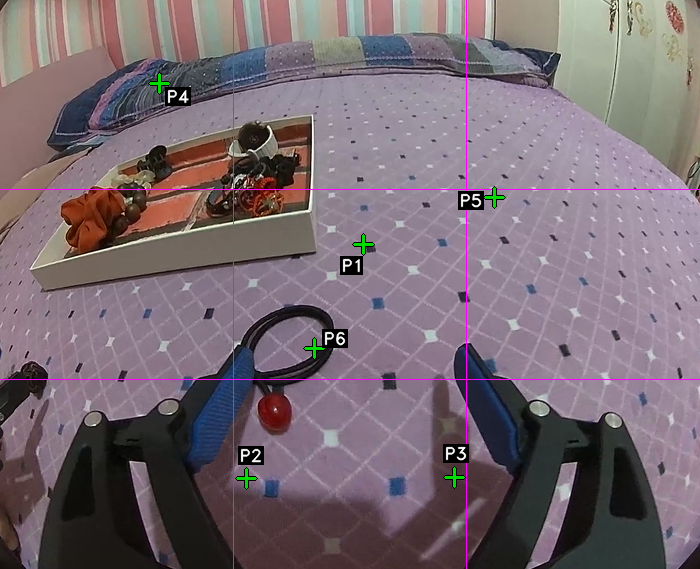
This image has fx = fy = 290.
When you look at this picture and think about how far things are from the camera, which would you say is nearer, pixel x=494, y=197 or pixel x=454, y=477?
pixel x=454, y=477

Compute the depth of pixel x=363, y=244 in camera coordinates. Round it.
around 8 in

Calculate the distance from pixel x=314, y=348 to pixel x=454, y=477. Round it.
around 4 in

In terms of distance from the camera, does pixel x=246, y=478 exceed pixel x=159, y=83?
no

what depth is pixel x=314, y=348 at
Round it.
around 6 in

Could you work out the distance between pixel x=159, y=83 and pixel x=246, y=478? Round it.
around 51 in

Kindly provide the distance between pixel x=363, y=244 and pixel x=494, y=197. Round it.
around 6 in

